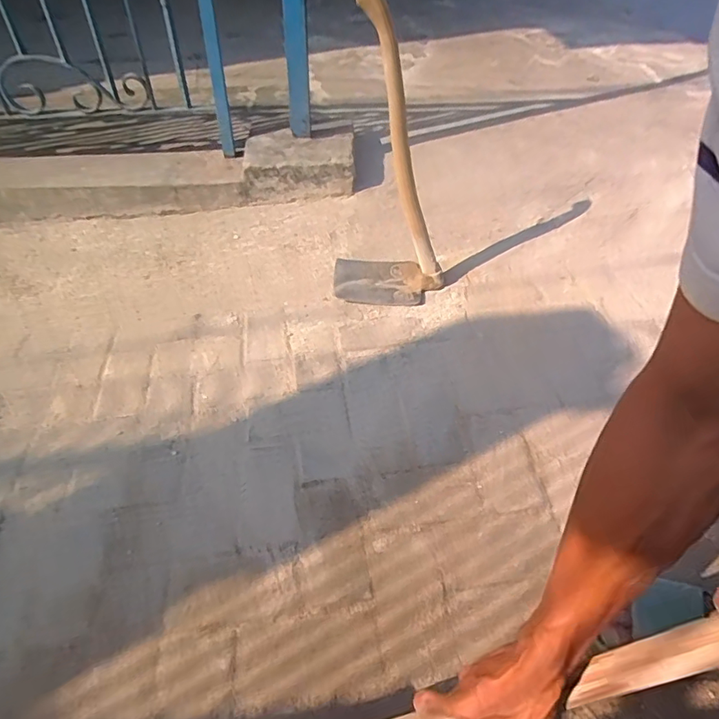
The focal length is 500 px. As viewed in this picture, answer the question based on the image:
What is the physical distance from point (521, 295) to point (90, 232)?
1.18 metres

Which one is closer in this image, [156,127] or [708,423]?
[708,423]

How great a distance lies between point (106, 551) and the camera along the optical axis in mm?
805

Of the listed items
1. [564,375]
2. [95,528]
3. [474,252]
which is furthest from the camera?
[474,252]

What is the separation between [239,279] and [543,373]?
78.7 centimetres

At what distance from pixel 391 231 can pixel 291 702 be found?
3.624ft

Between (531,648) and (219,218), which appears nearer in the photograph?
(531,648)

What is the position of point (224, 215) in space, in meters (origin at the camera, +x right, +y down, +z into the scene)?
(-0.390, -0.415, 1.425)

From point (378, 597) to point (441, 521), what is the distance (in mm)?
163

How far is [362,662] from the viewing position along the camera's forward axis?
0.69 metres

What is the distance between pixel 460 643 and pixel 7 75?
1.67 metres

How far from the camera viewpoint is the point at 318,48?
223.9cm

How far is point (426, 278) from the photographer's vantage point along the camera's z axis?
4.134 ft

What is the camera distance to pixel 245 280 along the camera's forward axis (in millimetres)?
1309

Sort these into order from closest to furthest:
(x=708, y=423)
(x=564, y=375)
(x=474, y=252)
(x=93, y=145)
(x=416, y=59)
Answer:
(x=708, y=423)
(x=564, y=375)
(x=474, y=252)
(x=93, y=145)
(x=416, y=59)

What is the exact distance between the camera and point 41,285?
1.29 metres

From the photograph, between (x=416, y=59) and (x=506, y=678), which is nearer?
(x=506, y=678)

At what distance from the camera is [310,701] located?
26.05 inches

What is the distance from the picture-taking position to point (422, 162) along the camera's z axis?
155.1 centimetres

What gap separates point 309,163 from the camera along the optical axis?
1.40m

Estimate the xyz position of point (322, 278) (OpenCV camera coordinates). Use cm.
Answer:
(-9.7, -20.9, 129.0)

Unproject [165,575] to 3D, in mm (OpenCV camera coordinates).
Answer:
(-304, 336, 761)

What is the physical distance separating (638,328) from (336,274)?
2.314 ft
